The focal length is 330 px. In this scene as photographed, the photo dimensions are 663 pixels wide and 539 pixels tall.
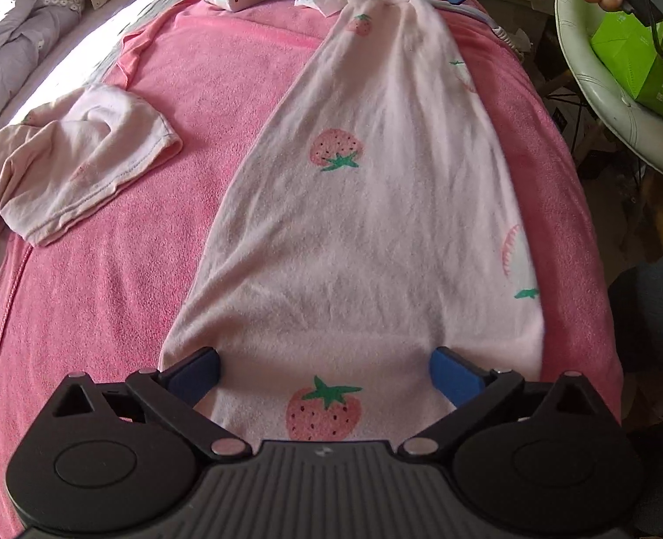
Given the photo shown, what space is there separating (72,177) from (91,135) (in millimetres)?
64

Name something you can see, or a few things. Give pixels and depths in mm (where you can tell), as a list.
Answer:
- pink towel (149, 274): 171 mm
- green box (632, 67)

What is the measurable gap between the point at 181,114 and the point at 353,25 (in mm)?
161

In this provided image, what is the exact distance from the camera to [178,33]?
0.323 metres

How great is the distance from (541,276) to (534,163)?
0.265ft

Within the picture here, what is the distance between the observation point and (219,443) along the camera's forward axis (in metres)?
0.062

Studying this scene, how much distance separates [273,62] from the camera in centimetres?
25.3

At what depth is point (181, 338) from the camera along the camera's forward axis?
0.443 ft

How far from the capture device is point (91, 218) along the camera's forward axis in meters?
0.199

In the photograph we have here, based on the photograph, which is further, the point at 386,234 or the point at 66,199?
the point at 66,199

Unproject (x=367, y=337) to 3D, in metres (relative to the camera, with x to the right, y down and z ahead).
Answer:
(0.015, 0.029, 0.139)

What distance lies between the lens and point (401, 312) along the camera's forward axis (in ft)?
0.464

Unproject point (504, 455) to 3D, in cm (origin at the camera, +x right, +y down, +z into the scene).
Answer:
(3.6, 3.8, 5.3)

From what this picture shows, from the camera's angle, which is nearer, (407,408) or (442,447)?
(442,447)

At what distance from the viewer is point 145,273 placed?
6.77 inches

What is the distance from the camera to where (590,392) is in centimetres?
7.0

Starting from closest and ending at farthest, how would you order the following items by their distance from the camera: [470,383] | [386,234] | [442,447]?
[442,447], [470,383], [386,234]

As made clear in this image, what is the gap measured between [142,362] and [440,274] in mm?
158
